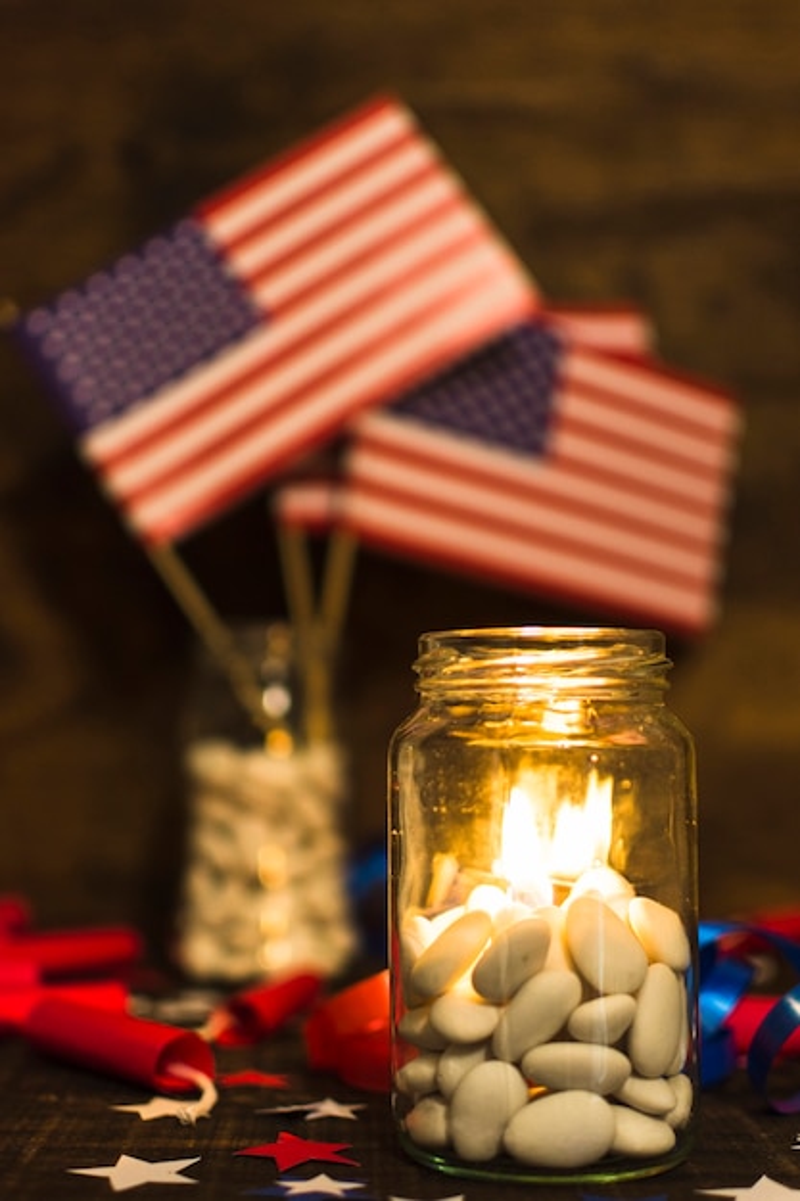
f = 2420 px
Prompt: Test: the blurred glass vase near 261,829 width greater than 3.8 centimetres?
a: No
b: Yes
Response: b

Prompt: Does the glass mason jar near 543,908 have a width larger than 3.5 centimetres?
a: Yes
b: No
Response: a

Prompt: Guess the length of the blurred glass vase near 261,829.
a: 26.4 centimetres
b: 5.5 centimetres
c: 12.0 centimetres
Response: c

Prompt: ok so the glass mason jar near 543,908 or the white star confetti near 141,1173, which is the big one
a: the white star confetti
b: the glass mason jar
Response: b

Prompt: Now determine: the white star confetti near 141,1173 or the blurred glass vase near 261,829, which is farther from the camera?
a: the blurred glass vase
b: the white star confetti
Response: a

